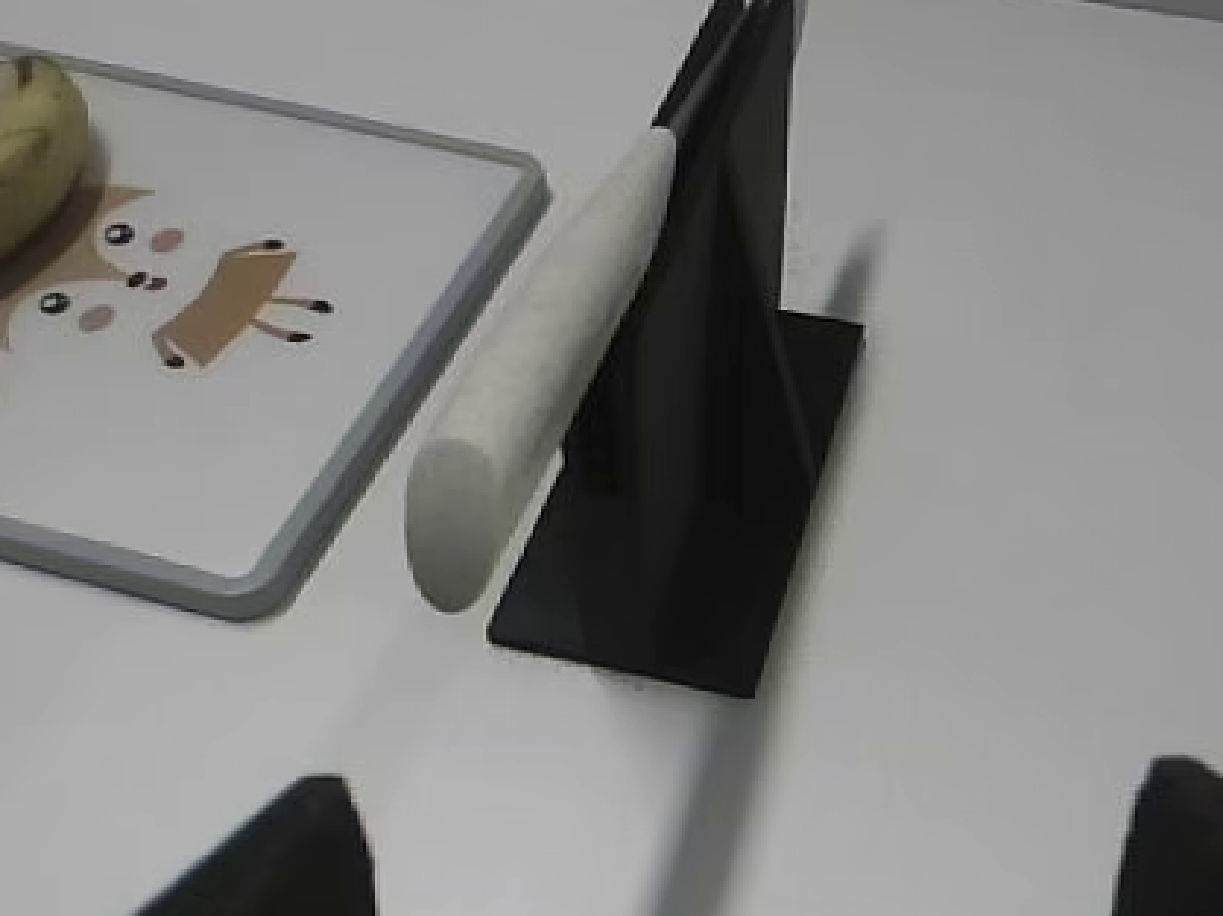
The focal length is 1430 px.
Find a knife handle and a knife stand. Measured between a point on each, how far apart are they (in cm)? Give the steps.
Knife handle: pixel (531, 376), depth ≈ 27.0 cm
Knife stand: pixel (691, 434), depth ≈ 39.2 cm
Difference across the image ≈ 2.4 cm
Depth difference = 39.2 - 27.0 = 12.2 cm
Distance = √(difference across the image² + depth difference²) = √(2.4² + 12.2²) = 12.4 cm
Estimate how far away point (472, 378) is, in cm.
26.7
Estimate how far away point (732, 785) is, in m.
0.39
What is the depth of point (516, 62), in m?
0.60
